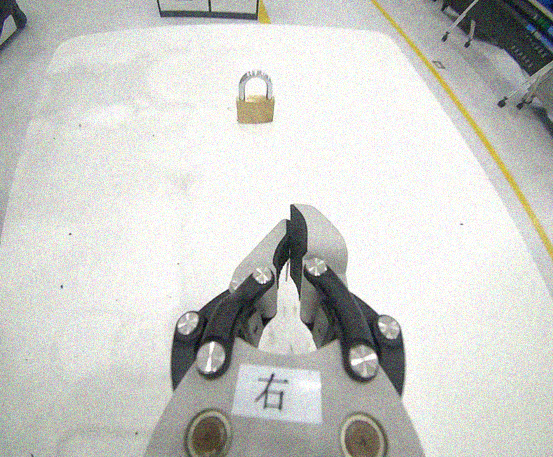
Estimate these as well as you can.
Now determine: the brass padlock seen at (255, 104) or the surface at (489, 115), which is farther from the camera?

The surface at (489, 115) is further away.

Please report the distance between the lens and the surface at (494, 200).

Approximately 26.4 cm.

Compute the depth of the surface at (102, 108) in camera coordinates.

About 25.3 cm from the camera.

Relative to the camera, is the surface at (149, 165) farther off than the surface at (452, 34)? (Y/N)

N.

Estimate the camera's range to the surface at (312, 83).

30.8 cm from the camera.

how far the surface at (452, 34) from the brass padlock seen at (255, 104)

Around 348.9 cm.

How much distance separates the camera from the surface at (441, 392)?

That's 16.5 cm.

